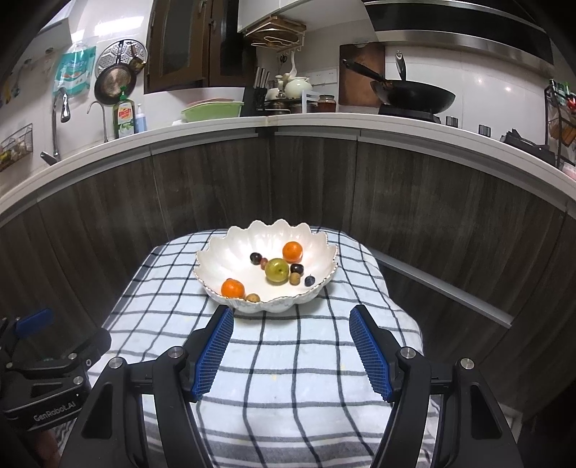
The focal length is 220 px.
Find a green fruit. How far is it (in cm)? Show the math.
Position in the image: (277, 270)
Endpoints: (264, 270), (289, 270)
Size in pixels = 289 - 264 = 25 px
True size ≈ 4.8 cm
Distance from the camera = focal length × true size / size in pixels = 220 × 4.8 / 25 = 42.2 cm
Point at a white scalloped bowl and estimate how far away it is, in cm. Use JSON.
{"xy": [225, 259], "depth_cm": 49.1}
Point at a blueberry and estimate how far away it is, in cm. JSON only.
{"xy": [295, 269], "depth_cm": 44.9}
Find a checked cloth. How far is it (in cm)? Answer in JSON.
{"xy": [291, 399], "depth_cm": 24.0}
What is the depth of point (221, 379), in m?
0.26
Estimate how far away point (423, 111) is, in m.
0.52
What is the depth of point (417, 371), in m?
0.06
